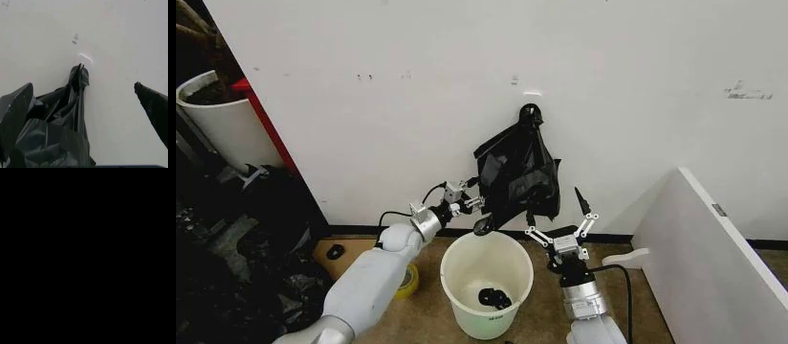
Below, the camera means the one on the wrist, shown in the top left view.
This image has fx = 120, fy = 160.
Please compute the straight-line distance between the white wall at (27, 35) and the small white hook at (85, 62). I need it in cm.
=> 21.7cm.
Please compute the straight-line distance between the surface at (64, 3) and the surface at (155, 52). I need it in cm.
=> 33.1cm.
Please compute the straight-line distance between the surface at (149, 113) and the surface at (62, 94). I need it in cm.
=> 28.7cm.
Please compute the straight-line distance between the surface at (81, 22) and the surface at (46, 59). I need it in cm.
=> 15.3cm.
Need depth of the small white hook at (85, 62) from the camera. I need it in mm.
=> 403mm.
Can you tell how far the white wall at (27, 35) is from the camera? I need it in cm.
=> 40.8cm.
